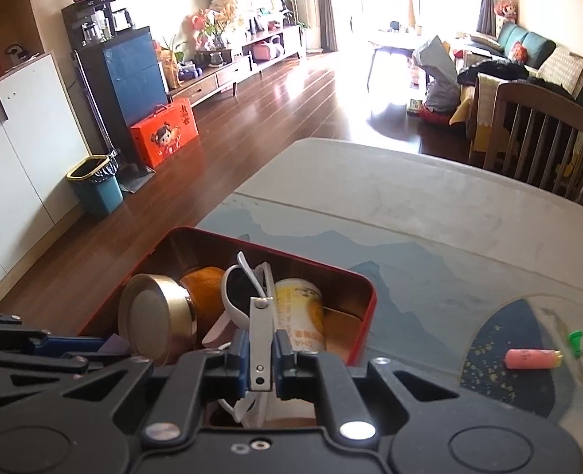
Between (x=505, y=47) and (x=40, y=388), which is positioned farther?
(x=505, y=47)

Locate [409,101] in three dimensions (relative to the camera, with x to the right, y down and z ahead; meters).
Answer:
(0.947, -1.079, 2.352)

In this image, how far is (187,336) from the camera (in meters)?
0.21

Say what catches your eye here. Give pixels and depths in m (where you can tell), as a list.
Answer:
- metal clipper [260,347]
- small capsule [532,358]: 0.207 m

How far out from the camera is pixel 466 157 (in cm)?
188.7

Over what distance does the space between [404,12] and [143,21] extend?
10.731ft

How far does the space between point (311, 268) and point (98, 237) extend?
1635 mm

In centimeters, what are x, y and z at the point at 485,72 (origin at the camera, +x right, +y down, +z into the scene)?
(126.5, -107.0, 166.7)

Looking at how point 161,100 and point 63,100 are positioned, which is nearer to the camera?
point 63,100

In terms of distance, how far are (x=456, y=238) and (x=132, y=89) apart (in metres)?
2.05

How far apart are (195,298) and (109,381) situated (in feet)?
0.51

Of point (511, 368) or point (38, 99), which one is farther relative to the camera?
point (38, 99)

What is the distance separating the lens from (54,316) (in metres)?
1.15

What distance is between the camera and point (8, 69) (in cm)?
115.8

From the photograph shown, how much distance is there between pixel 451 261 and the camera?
0.31 m

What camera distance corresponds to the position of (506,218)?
35.1cm

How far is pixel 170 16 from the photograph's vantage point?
2.21 metres

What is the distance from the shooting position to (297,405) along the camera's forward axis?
0.17 m
